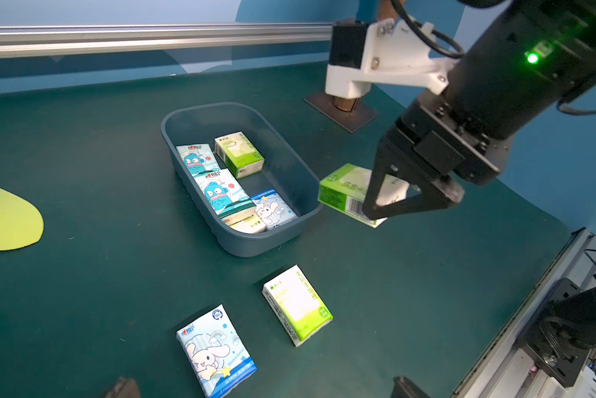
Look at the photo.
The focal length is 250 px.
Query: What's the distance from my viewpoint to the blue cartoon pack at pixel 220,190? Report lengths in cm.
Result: 33.2 cm, roughly.
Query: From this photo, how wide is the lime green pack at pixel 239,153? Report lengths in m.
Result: The lime green pack at pixel 239,153: about 0.077 m.
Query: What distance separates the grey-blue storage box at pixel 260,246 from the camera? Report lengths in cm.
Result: It's 31.4 cm away.
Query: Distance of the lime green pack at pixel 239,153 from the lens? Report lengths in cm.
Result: Approximately 40.0 cm.
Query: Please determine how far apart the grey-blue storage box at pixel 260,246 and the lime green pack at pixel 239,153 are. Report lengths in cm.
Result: My estimate is 16.2 cm.
